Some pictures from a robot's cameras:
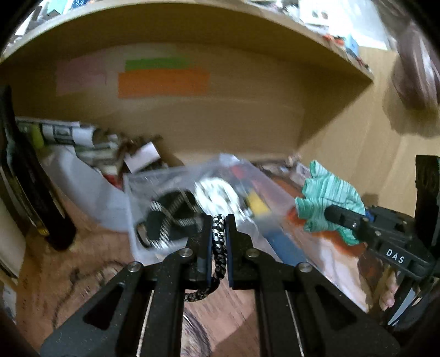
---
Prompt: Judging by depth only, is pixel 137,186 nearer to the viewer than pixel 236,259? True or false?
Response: False

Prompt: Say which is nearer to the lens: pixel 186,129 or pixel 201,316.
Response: Pixel 201,316

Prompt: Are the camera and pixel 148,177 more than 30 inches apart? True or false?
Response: False

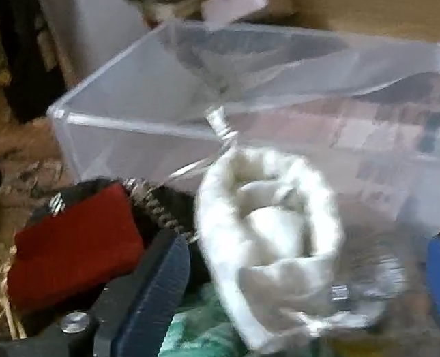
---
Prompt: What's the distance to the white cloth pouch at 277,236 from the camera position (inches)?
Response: Approximately 6.4 inches

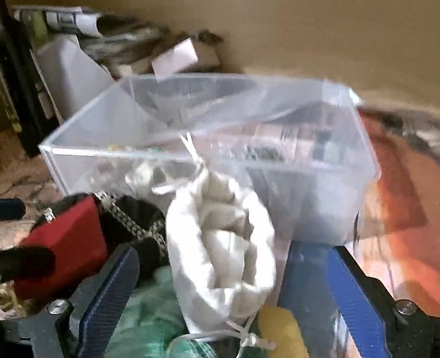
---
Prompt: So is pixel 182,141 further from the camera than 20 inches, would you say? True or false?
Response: False

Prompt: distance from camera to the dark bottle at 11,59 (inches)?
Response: Approximately 10.7 inches

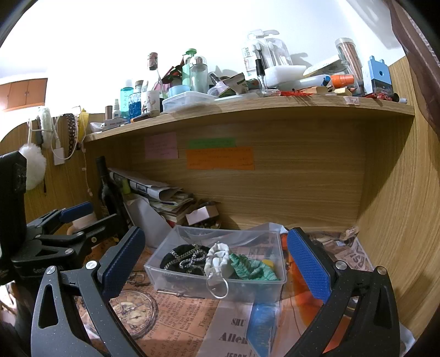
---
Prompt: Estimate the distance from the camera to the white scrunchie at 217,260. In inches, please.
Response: Approximately 10.6 inches

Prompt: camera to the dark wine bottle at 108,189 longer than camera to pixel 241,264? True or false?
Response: True

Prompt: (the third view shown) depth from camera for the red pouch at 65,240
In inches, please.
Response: Approximately 6.0 inches

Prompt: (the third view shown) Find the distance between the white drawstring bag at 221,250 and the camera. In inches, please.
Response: Approximately 5.0 inches

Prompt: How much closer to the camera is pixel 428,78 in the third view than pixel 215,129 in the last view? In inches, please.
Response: 6.6 inches

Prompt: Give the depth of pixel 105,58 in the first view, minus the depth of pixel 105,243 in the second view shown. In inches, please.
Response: 1.3 inches

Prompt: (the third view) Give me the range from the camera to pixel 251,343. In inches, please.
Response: Approximately 4.3 inches

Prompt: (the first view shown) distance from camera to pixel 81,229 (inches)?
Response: Approximately 8.7 inches

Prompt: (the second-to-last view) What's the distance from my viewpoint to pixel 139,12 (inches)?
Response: Approximately 15.3 inches

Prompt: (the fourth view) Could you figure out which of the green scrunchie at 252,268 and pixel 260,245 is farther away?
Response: Pixel 260,245

